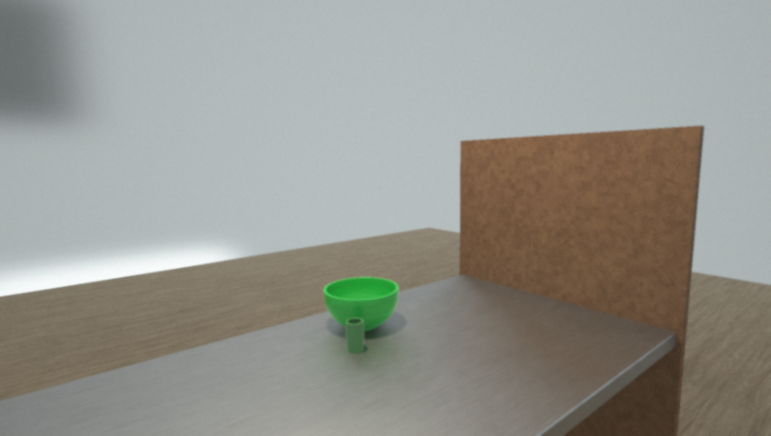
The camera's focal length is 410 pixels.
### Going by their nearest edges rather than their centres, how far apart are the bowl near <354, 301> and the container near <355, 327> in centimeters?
Approx. 2.0 centimetres

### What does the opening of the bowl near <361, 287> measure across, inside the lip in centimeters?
Approx. 14.2 centimetres

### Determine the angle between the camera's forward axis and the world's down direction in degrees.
Approx. 82 deg

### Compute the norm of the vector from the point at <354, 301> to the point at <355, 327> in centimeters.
Approx. 5.9 centimetres

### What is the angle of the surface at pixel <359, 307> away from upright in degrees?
Approx. 4 deg

